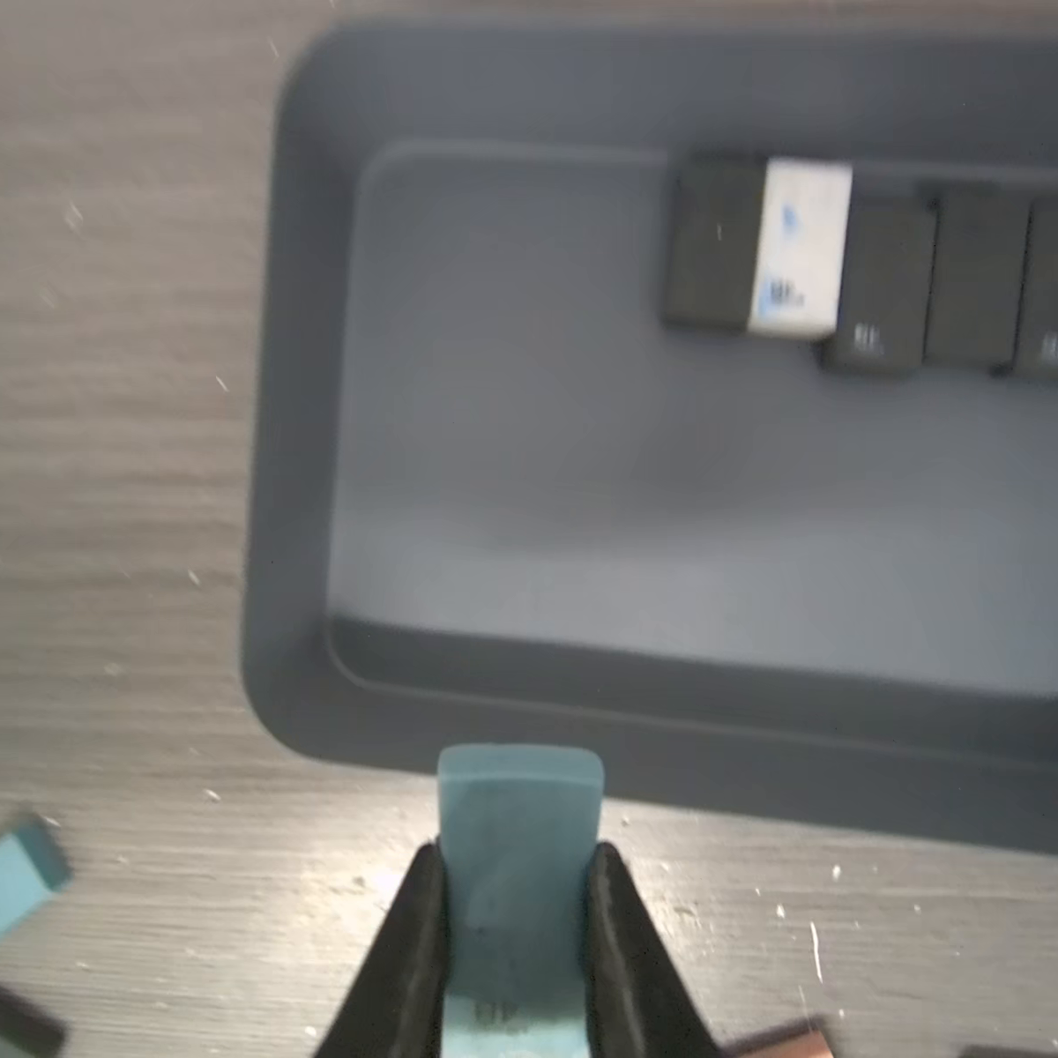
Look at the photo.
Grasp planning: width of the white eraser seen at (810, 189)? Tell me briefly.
Edge to edge, the white eraser seen at (810, 189) spans 2.4 cm.
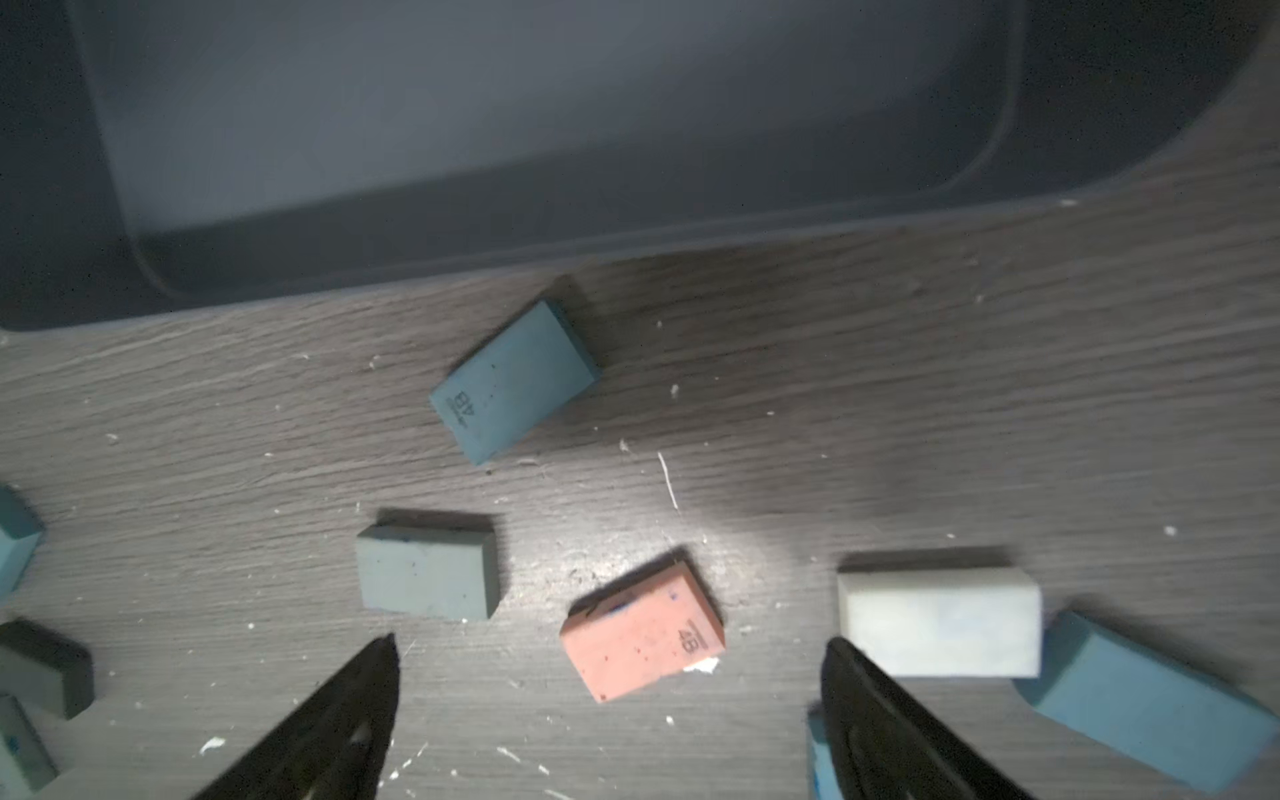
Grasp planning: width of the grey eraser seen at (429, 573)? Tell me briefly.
Edge to edge, the grey eraser seen at (429, 573) spans 2.7 cm.
